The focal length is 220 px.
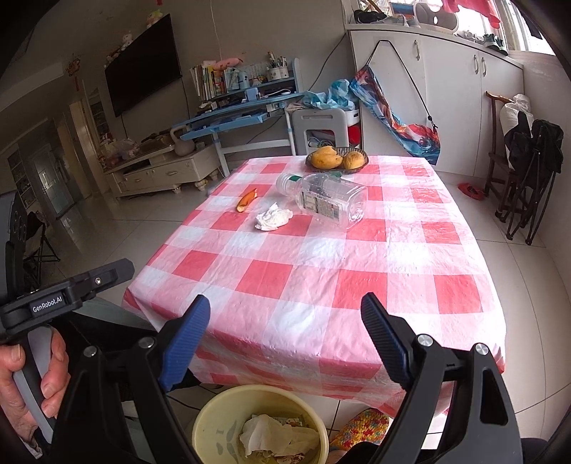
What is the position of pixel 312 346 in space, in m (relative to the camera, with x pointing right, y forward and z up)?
(0.024, 0.178, -0.094)

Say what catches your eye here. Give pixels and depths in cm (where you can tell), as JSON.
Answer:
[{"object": "white cabinet", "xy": [460, 107]}, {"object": "desk", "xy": [321, 271], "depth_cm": 24.7}, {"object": "empty clear plastic bottle", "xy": [325, 198]}, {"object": "dark folding chair", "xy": [528, 178]}, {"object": "orange peel", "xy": [247, 201], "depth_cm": 39.4}, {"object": "yellow bin", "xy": [214, 421], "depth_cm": 27.7}]

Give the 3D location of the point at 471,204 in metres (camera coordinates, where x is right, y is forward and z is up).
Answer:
(1.094, 0.931, 0.210)

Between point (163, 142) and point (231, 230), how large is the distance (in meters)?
1.617

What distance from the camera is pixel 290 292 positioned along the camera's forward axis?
23.1cm

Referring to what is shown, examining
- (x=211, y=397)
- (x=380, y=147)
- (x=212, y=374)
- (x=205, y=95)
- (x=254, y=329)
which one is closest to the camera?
(x=254, y=329)

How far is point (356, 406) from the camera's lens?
417 millimetres

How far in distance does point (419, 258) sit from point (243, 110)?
46.46 inches

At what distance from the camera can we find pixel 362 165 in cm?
42.5

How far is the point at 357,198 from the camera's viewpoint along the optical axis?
10.95 inches

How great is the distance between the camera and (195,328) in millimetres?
89

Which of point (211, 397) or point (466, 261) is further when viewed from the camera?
point (211, 397)

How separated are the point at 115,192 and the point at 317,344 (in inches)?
114.63

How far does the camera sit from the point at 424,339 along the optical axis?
6.7cm

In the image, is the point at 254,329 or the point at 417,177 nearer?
the point at 254,329

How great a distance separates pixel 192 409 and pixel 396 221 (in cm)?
69.1

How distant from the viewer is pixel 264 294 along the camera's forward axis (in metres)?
0.235

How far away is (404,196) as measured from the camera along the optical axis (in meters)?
0.337
